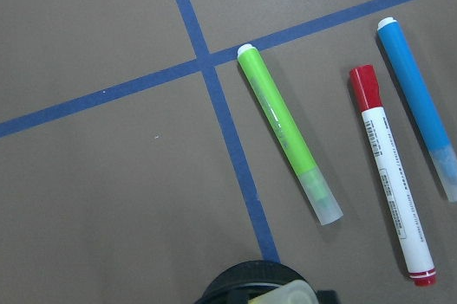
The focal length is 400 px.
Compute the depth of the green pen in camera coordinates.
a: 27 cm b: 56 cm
a
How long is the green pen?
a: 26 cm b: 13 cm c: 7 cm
b
